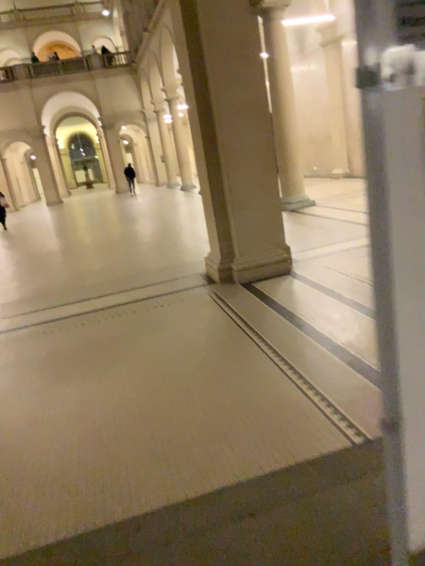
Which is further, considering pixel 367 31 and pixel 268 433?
pixel 268 433

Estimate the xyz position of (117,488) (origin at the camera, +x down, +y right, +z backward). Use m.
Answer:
(1.08, -0.48, -2.38)

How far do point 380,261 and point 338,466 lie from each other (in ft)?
5.97

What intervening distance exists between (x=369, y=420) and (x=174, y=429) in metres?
1.13

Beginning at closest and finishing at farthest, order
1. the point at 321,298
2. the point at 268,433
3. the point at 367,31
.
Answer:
the point at 367,31
the point at 268,433
the point at 321,298

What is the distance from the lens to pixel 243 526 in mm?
2029

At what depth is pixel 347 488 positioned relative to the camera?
2.14m

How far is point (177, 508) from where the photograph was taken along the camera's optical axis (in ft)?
7.18

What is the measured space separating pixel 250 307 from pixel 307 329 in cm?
93

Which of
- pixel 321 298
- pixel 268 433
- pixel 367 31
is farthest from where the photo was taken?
pixel 321 298

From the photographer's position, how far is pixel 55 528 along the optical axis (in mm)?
2188

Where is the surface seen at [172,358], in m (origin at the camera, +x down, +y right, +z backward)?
(0.67, -0.32, -3.86)

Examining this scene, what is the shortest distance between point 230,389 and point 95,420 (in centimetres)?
92

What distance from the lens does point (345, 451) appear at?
2.39 metres

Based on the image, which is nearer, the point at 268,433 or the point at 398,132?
the point at 398,132

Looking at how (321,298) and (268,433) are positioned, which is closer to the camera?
(268,433)

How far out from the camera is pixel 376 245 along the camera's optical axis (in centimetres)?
77

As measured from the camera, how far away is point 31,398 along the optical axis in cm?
356

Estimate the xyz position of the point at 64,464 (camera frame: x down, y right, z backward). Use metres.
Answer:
(1.07, -0.84, -2.66)

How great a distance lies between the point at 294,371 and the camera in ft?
10.7

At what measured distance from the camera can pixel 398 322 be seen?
807mm

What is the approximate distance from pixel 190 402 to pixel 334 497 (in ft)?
4.02

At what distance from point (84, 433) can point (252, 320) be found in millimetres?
1963
